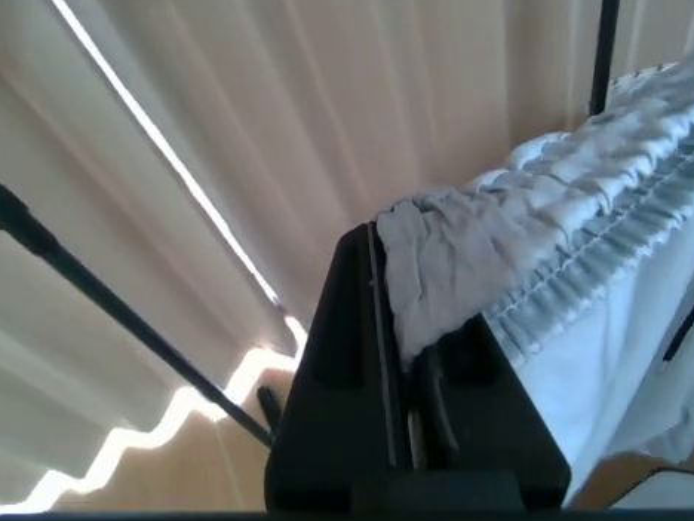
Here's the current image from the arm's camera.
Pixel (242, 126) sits 76.0 centimeters from the camera.
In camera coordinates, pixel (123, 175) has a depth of 71.9 centimeters.
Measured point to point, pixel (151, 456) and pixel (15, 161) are 74.5 centimeters apart.
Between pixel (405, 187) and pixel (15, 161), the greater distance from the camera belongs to pixel (405, 187).
